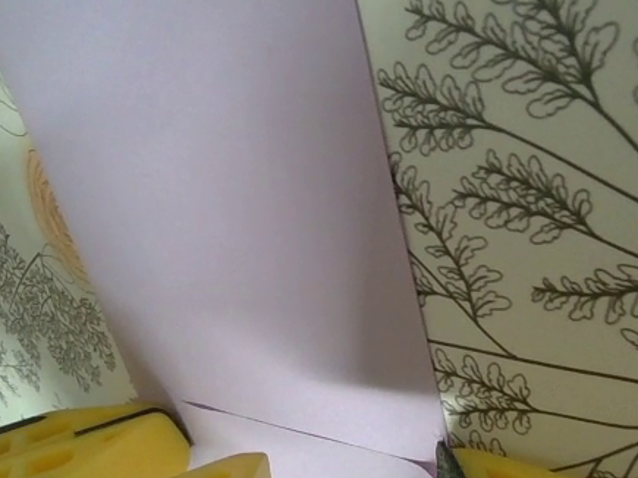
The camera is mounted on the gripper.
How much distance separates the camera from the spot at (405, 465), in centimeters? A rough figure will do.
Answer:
10 centimeters
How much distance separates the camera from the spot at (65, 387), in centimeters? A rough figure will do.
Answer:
20 centimeters
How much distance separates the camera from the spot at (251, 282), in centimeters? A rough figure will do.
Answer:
11 centimeters
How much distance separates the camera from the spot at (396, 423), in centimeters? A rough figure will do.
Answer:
10 centimeters
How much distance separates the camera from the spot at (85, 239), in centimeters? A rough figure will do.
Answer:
15 centimeters
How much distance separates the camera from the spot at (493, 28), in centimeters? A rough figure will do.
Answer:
6 centimeters
